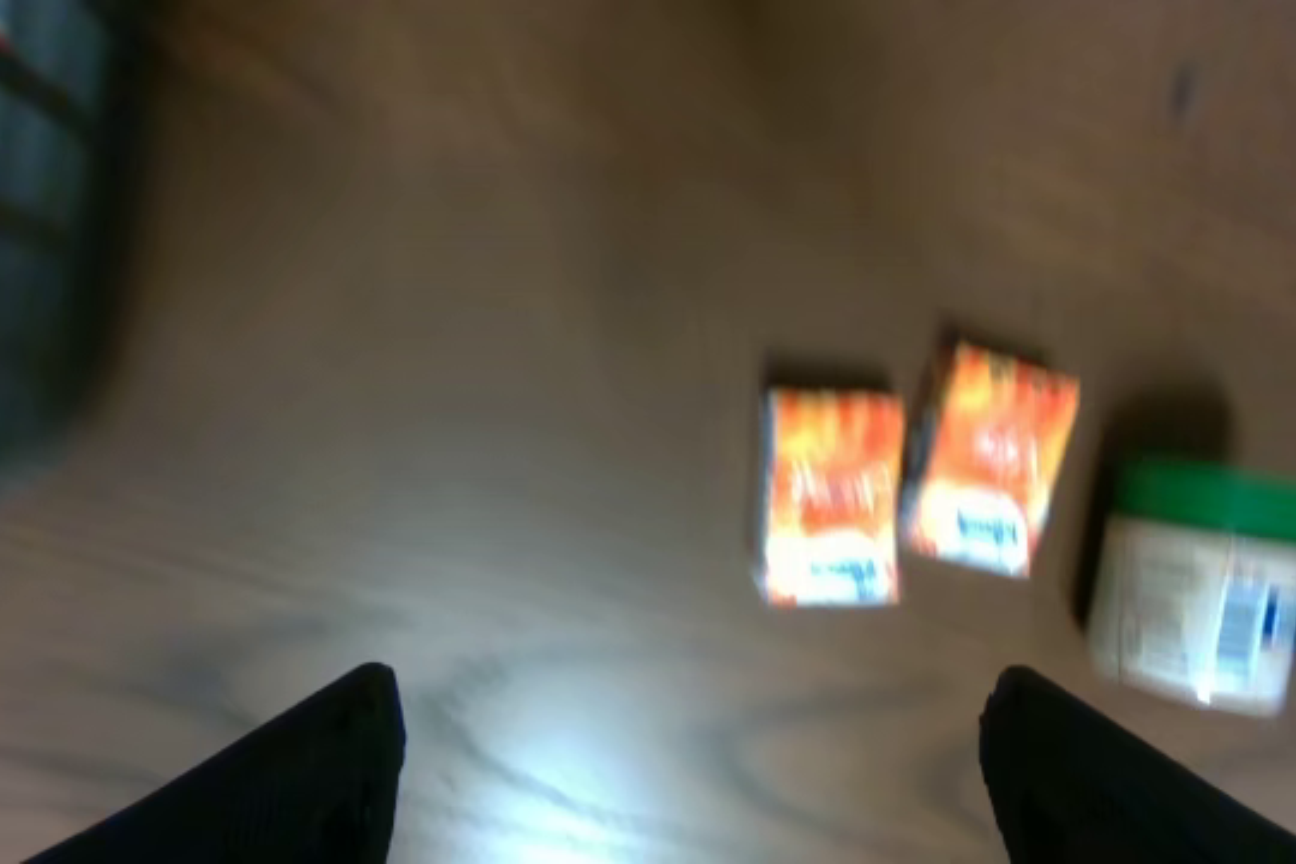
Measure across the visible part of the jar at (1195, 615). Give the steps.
Physical size ≈ 8.5 cm
Edge pixels: (1179, 699), (1226, 467)
Size in the image = √((1226 - 1179)² + (699 - 467)²) = 237 px
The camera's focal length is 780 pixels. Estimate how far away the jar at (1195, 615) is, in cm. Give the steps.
Distance = focal length · physical size / size in the image = 780 · 8.5 / 237 = 28.0 cm
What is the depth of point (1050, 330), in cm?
32.6
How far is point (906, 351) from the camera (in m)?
0.32
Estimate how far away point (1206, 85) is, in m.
0.33
